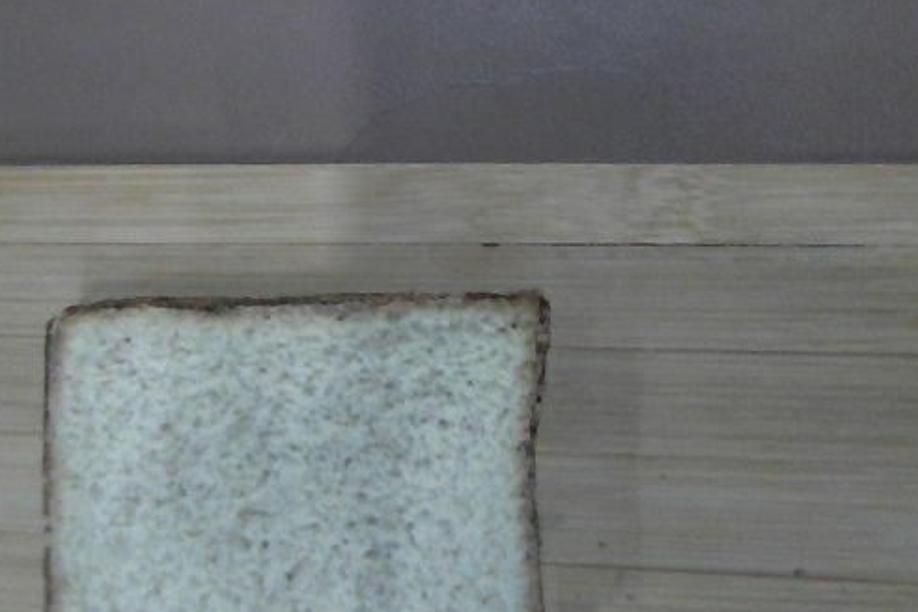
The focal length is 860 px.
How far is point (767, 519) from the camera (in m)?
0.177
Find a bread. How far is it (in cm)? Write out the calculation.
Pixel: (282, 476)
Endpoints: (45, 478), (532, 478)
Apparent size = 532 − 45 = 487 px
Actual size ≈ 10.4 cm
Distance from the camera = focal length × actual size / apparent size = 860 × 10.4 / 487 = 18.4 cm
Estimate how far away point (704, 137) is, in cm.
20.9
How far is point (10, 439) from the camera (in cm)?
20.5
